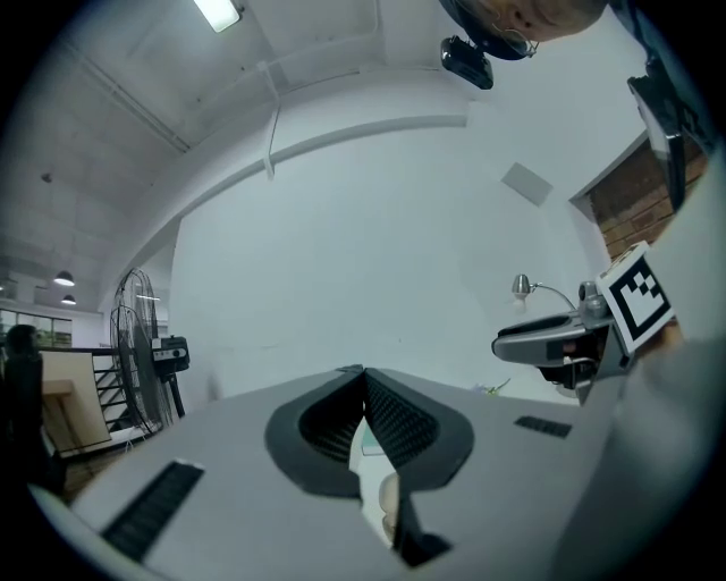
the surface at (x=415, y=159) camera range - 71.5 cm
camera depth of the surface at (x=251, y=296) - 72.5 cm
farther from lens, the surface at (x=467, y=237) or the surface at (x=337, y=198) - The surface at (x=337, y=198)
the surface at (x=337, y=198) / the surface at (x=267, y=277) distance - 49.0 cm
front-most of the surface at (x=267, y=277), the surface at (x=364, y=319) - The surface at (x=364, y=319)
the surface at (x=320, y=226) camera distance - 72.3 cm
line length the surface at (x=251, y=296) to the surface at (x=467, y=237) - 98.9 cm
point-to-point distance the surface at (x=320, y=226)–the surface at (x=364, y=319) - 44.8 cm
